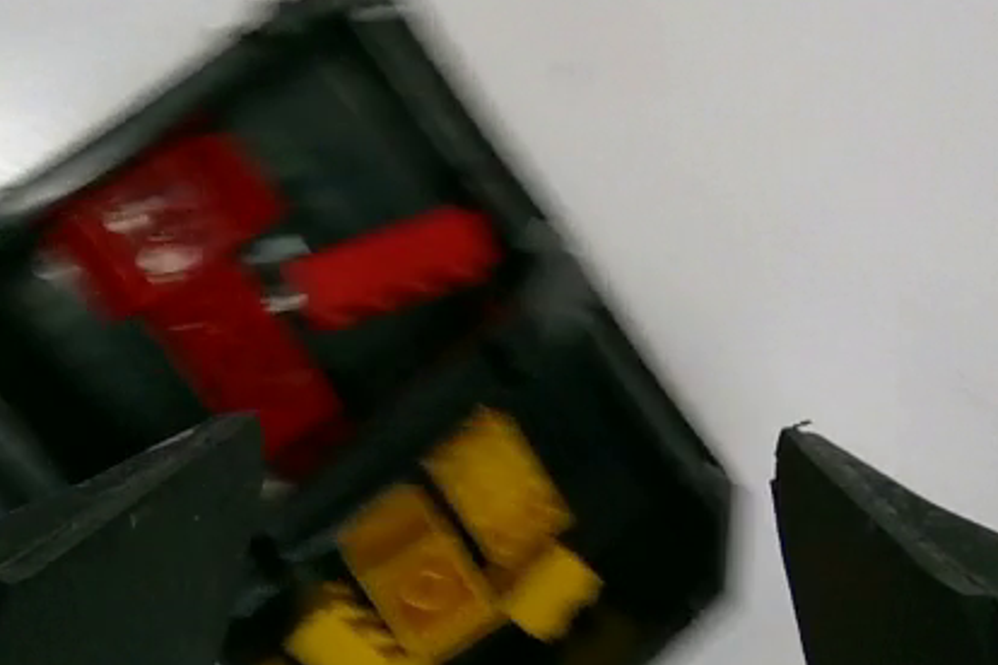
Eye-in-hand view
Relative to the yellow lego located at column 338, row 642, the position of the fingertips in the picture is higher.
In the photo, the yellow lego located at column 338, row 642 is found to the left of the gripper.
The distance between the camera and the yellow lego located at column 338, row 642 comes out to 32.6 cm.
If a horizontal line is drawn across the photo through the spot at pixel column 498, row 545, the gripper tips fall above it.
